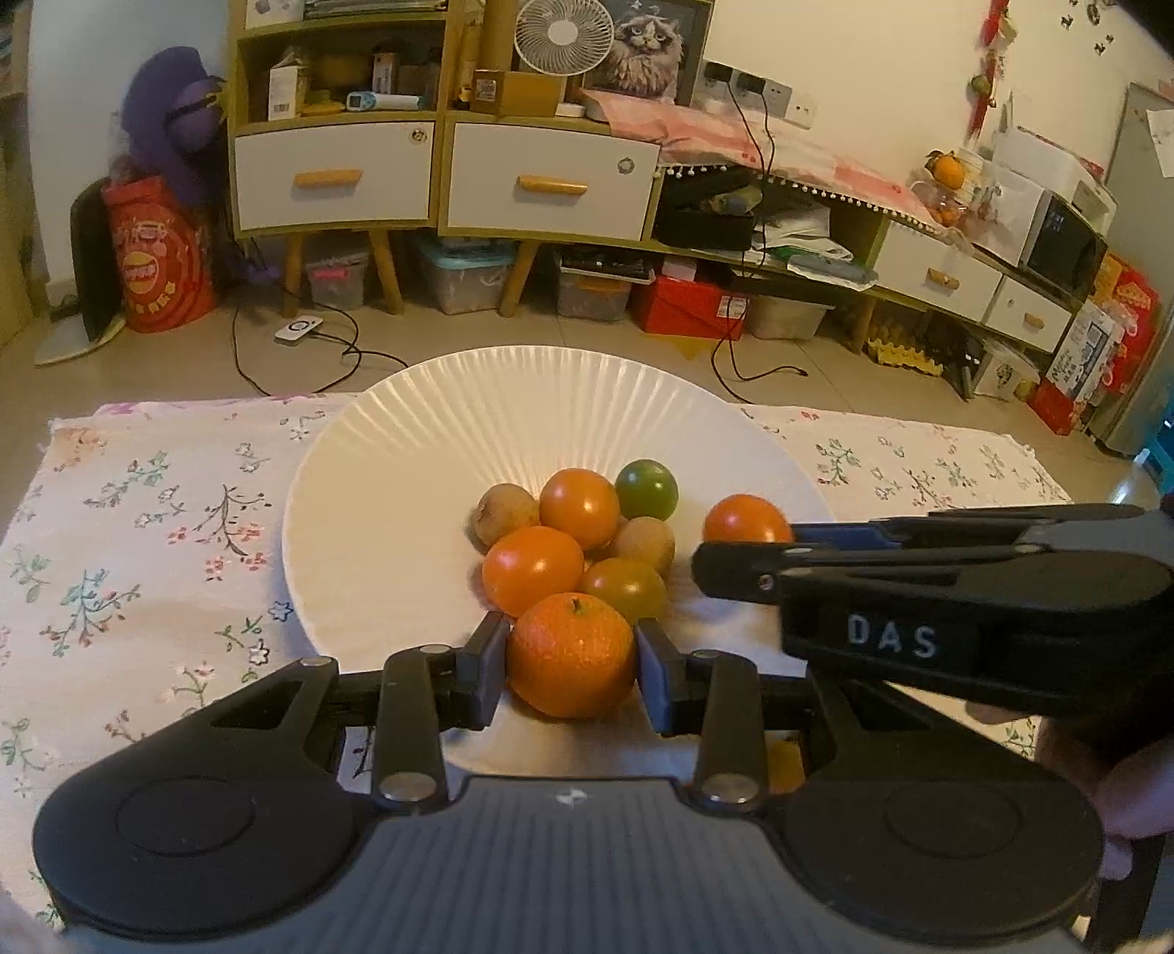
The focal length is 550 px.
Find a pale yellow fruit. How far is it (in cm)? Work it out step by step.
Location: (507, 508)
Endpoints: (473, 525), (533, 497)
Apparent span = √((533 − 473)² + (525 − 497)²) = 66 px
Real span ≈ 2.5 cm
Distance = focal length × real span / apparent span = 550 × 2.5 / 66 = 20.8 cm
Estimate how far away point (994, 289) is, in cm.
104.4
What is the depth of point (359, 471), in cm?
19.6
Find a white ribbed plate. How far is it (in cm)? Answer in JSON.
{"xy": [381, 558], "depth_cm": 18.0}
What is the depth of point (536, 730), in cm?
13.6
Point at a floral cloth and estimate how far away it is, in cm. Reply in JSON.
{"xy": [144, 597], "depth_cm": 16.7}
